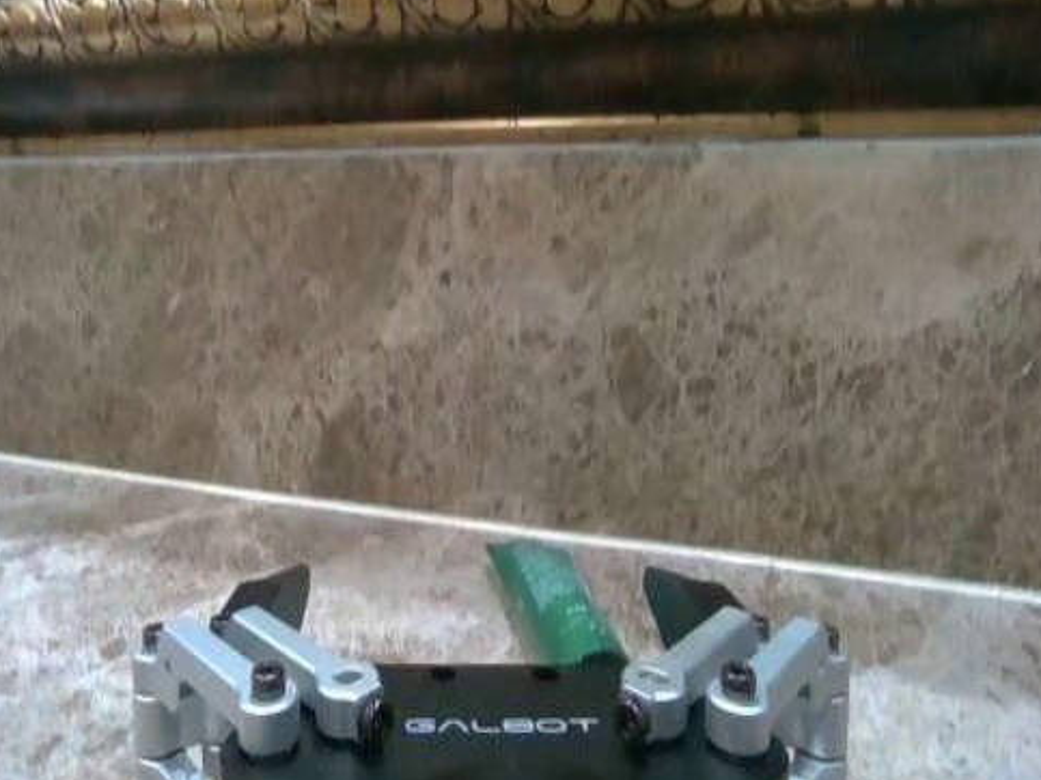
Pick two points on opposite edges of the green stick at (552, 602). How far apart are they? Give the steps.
Real span: about 2.9 cm
Edges: (513, 622), (586, 585)
Span in the image = sqrt((586 - 513)^2 + (622 - 585)^2) = 82 px
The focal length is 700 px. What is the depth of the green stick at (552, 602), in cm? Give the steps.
Depth = focal length * real span / span in the image = 700 * 2.9 / 82 = 24.8 cm
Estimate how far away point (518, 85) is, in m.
0.26
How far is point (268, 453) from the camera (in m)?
0.34
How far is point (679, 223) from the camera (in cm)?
25.8
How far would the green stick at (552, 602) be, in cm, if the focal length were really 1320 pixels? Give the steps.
Depth = focal length * real span / span in the image = 1320 * 2.9 / 82 = 46.7 cm
